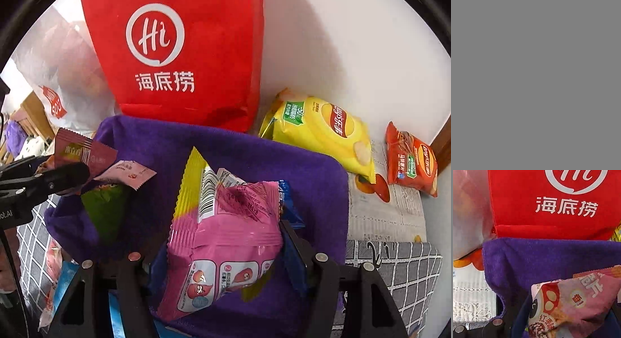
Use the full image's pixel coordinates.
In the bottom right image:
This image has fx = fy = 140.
distance from point (474, 304) to the pale-pink snack packet at (568, 301) is roughly 15.8 centimeters
distance from point (518, 208) to point (616, 220) is roughly 16.8 centimeters
distance from point (574, 208) to point (511, 253) is roughly 11.6 centimeters
distance from point (582, 300) to point (580, 202) is roughly 15.2 centimeters
Between point (474, 304) and the pale-pink snack packet at (568, 301), the one more in the foreground is the pale-pink snack packet at (568, 301).
The camera is separated from point (616, 220) by 21.0 centimeters.
The distance from the camera to point (580, 202) comes out to 18.6 centimeters.
